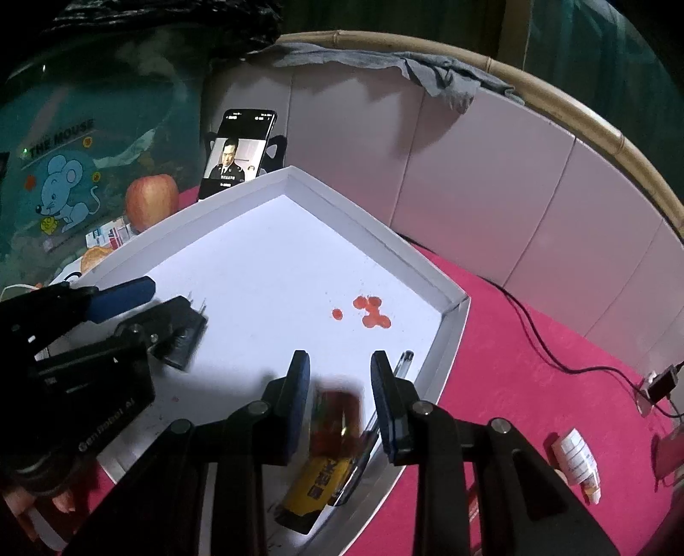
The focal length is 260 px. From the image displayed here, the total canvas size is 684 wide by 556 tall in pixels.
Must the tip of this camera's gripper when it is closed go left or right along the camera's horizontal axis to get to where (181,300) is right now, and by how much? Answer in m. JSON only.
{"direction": "left", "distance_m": 0.098}

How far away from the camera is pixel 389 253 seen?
0.279 meters

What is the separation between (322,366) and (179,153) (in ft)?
1.392

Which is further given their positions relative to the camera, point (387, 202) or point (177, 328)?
point (387, 202)

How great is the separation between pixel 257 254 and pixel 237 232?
1.41 inches

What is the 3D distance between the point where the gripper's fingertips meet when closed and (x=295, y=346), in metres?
0.083

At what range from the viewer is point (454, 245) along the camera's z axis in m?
0.346

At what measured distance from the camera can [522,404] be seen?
0.209m

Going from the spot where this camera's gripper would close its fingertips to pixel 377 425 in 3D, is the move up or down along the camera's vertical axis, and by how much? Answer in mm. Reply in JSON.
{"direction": "down", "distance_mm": 68}

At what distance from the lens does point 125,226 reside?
266mm

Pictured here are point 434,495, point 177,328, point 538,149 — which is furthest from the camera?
point 538,149

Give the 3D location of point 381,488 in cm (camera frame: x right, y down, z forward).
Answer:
(2.6, 12.5, 12.8)

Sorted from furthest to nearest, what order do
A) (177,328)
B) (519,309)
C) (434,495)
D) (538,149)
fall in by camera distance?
(519,309)
(538,149)
(177,328)
(434,495)

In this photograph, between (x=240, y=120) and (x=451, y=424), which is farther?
(x=240, y=120)

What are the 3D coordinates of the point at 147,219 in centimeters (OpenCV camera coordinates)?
(-24.9, -9.0, 26.5)

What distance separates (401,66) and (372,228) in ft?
0.698

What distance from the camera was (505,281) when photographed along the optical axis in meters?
0.333

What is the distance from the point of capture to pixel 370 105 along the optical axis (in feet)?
0.927

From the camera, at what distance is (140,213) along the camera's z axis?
0.256 m

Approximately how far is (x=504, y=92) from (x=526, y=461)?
360mm

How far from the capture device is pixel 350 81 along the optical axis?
0.886 ft

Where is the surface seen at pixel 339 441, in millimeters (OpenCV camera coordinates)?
(0, 104, 157)

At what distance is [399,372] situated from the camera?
0.219 meters

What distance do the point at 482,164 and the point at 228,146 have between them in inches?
12.36

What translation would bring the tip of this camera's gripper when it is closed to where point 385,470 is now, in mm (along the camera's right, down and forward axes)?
(29, 84, 14)

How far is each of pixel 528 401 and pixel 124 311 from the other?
369mm

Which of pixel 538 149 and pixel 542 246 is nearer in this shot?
pixel 538 149
